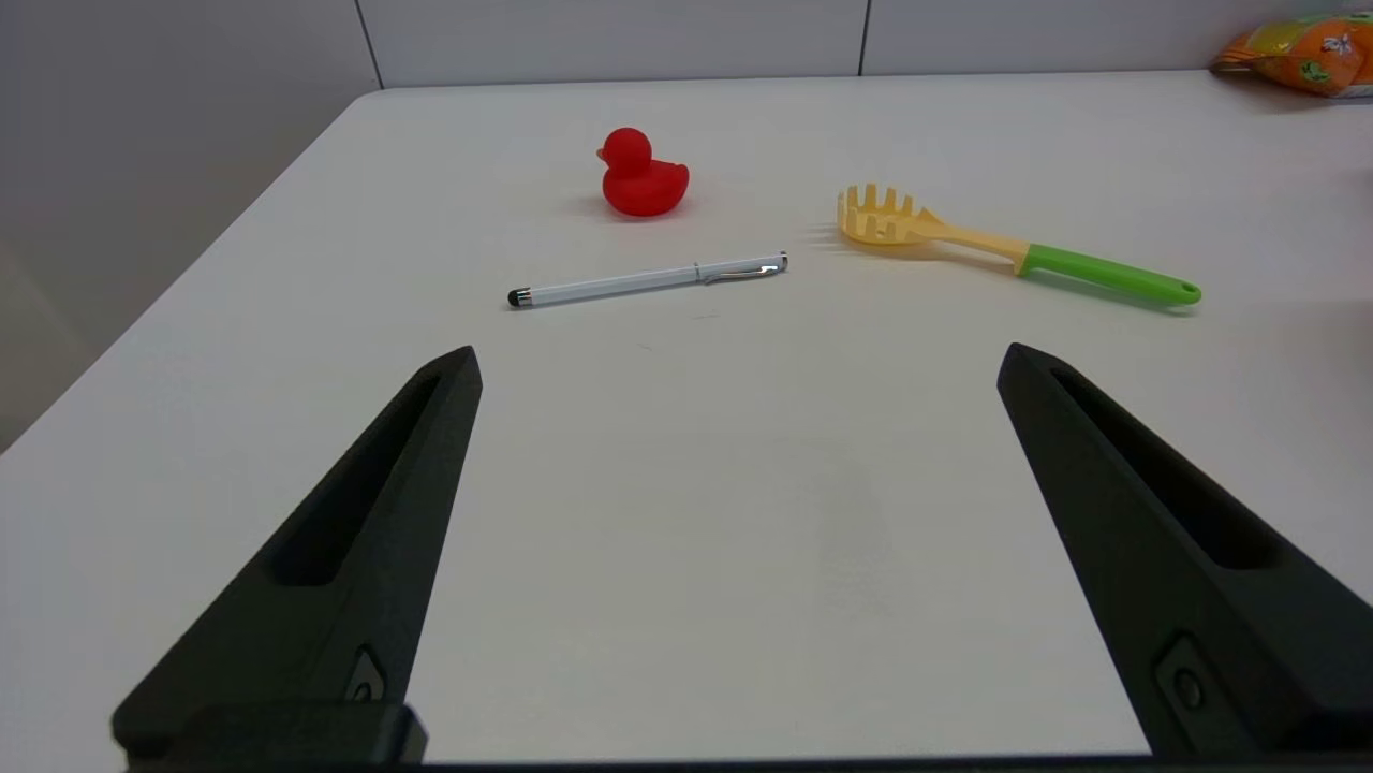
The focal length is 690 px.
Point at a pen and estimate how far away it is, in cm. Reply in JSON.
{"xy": [649, 281], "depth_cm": 34.2}
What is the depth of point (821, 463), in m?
0.255
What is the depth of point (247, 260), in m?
0.375
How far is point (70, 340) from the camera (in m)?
0.743
